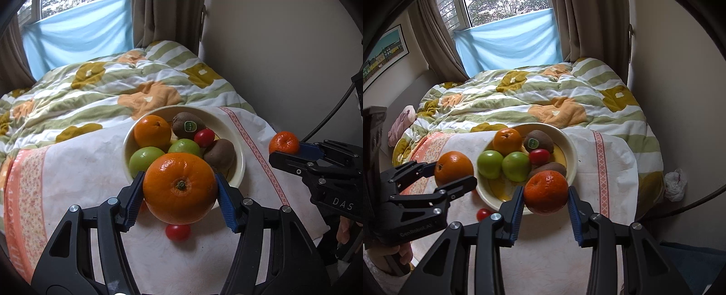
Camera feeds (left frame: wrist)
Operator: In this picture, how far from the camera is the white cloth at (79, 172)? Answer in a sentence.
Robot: The camera sees the white cloth at (79, 172) at a depth of 19.9 centimeters.
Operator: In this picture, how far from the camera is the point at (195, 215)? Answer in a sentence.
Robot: The camera sees the point at (195, 215) at a depth of 8.1 centimeters.
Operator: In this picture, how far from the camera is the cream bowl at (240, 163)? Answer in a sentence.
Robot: The camera sees the cream bowl at (240, 163) at a depth of 21.1 centimeters.
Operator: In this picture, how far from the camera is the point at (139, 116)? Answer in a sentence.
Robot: The camera sees the point at (139, 116) at a depth of 53.7 centimeters.
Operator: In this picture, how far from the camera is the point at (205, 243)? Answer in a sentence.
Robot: The camera sees the point at (205, 243) at a depth of 15.9 centimeters.
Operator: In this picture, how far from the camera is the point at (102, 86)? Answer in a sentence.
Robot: The camera sees the point at (102, 86) at a depth of 60.6 centimeters.
